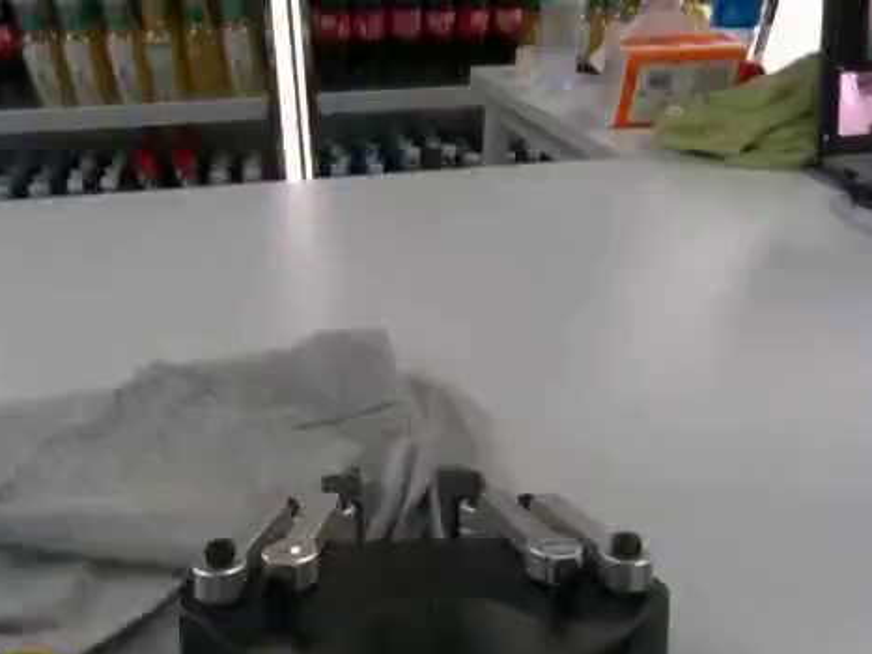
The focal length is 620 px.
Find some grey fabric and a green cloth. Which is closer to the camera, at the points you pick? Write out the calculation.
Grey fabric: pixel (58, 499), depth ~ 23.5 cm
Green cloth: pixel (747, 126), depth ~ 61.1 cm
Compare the depths: 23.5 < 61.1
Closer: grey fabric
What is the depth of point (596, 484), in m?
0.257
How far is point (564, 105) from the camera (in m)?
0.852
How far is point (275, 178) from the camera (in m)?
1.304
